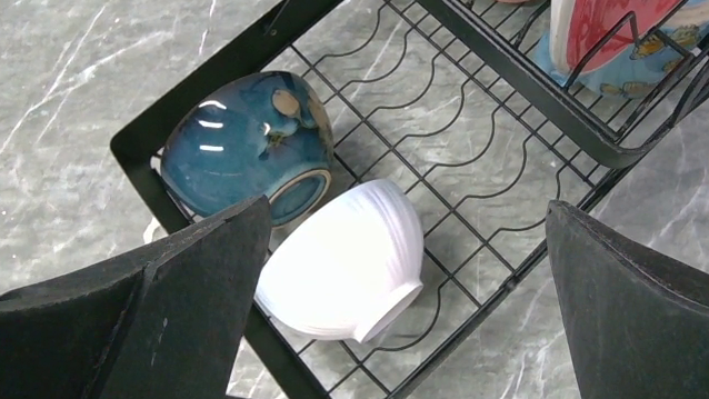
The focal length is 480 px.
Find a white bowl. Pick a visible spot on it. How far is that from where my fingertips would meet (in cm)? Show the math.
Where the fingertips would meet: pixel (404, 209), depth ≈ 14.9 cm
White bowl: pixel (340, 273), depth ≈ 28.0 cm
Forward = object depth - fingertip depth = 28.0 - 14.9 = 13.1 cm
Right of the fingertips ≈ -4.2 cm
Down from the fingertips ≈ 5.4 cm
Straight-line distance = √(forward² + right² + down²) = √(13.1² + (-4.2)² + 5.4²) = 14.8 cm
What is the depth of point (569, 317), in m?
0.124
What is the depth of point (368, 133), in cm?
40.4
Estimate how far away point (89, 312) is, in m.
0.071
